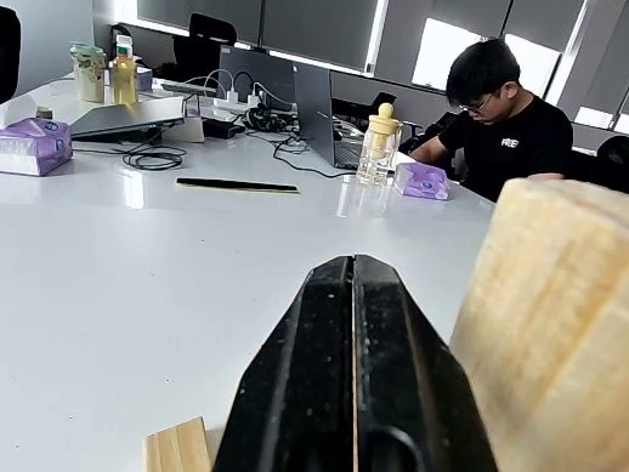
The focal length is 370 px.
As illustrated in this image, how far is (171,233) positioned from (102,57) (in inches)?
34.41

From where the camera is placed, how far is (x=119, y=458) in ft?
0.754

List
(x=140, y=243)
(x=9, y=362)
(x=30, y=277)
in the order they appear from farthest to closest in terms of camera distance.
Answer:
(x=140, y=243) → (x=30, y=277) → (x=9, y=362)

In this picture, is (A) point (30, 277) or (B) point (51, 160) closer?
(A) point (30, 277)

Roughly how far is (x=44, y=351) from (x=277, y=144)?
0.859m

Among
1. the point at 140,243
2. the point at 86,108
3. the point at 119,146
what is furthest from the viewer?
the point at 86,108

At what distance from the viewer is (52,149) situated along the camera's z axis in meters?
0.607

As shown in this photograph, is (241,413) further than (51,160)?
No

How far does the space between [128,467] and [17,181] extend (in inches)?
19.85

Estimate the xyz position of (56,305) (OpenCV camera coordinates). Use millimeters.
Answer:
(-225, 61, 342)

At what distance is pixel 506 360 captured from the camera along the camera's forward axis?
81 millimetres

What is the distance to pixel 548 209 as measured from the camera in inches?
2.89

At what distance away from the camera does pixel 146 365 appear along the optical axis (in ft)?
0.966

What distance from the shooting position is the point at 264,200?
66.4cm

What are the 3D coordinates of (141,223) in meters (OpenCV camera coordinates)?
(-0.226, -0.016, 0.505)

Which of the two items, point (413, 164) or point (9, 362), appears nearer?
point (9, 362)

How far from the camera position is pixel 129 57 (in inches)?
43.10

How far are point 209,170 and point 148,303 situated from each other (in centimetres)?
44.9

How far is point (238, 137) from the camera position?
108.1cm

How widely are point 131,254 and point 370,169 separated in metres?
0.593

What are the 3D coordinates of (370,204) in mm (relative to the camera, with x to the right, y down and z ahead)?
(117, -65, 752)

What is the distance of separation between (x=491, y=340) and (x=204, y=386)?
253mm

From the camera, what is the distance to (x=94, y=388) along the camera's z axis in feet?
0.885
